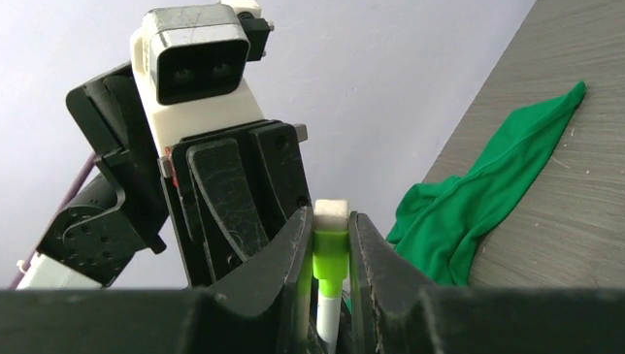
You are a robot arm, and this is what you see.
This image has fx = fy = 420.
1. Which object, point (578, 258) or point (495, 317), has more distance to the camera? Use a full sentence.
Measured from the camera, the farther of point (578, 258) and point (495, 317) is point (578, 258).
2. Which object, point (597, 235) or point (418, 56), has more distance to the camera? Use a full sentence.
Measured from the camera, the farther of point (597, 235) and point (418, 56) is point (418, 56).
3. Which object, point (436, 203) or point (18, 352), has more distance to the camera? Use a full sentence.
Measured from the camera, the farther of point (436, 203) and point (18, 352) is point (436, 203).
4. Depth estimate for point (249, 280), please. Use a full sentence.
The estimated depth of point (249, 280) from the camera is 8.6 centimeters.
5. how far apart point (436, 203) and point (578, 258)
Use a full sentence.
Measured in 3D, the distance from point (436, 203) to point (578, 258) is 17.4 centimeters.
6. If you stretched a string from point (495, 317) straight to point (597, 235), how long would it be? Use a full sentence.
The direct distance between point (495, 317) and point (597, 235) works out to 39.4 centimeters.
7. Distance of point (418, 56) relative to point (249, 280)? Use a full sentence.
In the real scene, point (249, 280) and point (418, 56) are separated by 71.8 centimeters, point to point.
